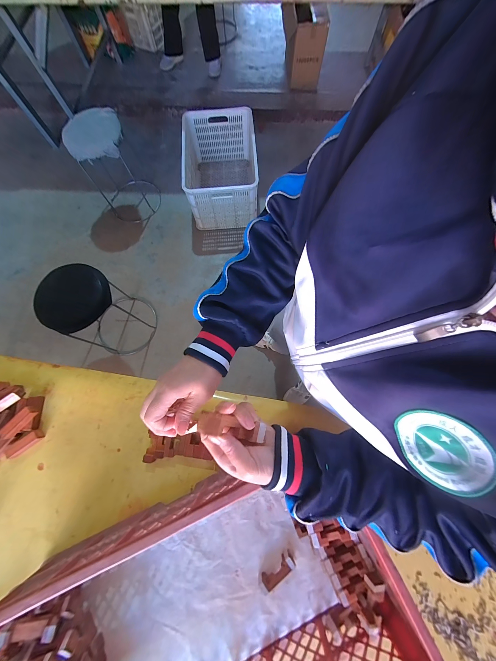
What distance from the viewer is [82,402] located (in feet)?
1.90

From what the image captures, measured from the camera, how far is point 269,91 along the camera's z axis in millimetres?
1850

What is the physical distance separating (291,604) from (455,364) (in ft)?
1.95

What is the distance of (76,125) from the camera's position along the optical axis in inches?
42.52

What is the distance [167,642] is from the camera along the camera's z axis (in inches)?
17.40

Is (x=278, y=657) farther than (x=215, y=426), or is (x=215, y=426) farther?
(x=278, y=657)

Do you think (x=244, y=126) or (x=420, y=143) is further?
(x=244, y=126)

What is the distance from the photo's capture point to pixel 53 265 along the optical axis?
1.39 metres

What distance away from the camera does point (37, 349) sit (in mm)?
1291

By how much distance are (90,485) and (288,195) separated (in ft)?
2.33

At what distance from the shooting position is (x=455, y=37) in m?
0.12

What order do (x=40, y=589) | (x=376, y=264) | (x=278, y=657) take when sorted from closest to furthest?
1. (x=376, y=264)
2. (x=40, y=589)
3. (x=278, y=657)

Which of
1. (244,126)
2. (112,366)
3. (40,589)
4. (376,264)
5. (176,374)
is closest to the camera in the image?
(376,264)

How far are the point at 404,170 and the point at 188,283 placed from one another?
135.2 centimetres

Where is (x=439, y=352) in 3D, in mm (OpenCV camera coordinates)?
(146, 16, 177)

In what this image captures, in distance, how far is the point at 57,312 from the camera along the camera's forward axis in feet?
3.02

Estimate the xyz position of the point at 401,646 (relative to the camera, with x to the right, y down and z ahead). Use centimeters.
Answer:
(23.1, 47.5, 34.9)

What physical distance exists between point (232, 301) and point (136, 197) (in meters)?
1.71

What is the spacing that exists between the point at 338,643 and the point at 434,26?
0.76 metres

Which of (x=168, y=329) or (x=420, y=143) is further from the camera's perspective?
(x=168, y=329)

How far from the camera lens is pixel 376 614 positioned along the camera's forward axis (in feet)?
1.26

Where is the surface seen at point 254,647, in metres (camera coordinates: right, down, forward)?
(0.012, 0.598, 0.439)

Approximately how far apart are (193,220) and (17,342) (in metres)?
1.22
